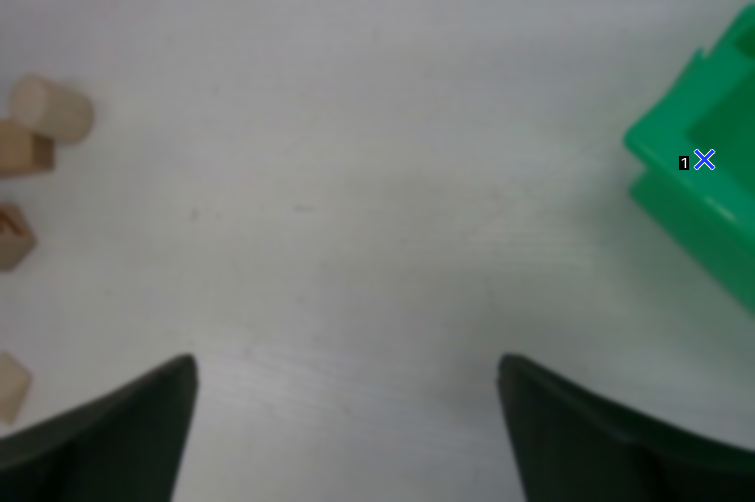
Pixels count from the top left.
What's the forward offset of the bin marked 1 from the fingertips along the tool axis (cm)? 2.4
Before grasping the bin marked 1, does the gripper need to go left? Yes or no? no
